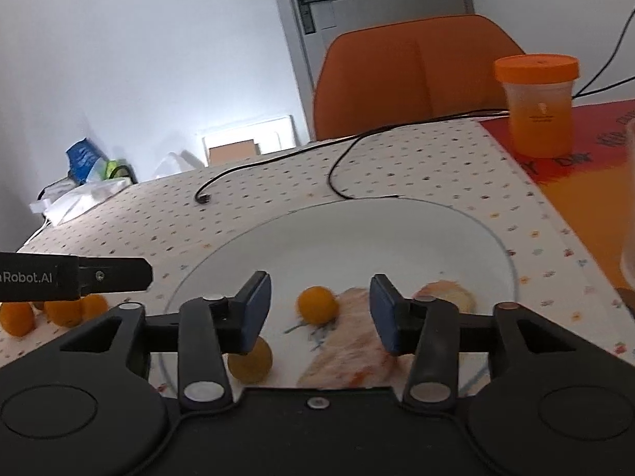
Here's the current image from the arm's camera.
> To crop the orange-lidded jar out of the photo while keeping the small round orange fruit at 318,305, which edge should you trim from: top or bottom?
top
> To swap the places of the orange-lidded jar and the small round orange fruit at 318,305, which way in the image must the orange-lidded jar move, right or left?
left
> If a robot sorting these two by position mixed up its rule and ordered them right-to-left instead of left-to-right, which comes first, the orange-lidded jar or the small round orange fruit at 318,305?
the orange-lidded jar
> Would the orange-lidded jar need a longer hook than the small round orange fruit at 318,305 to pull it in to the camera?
yes
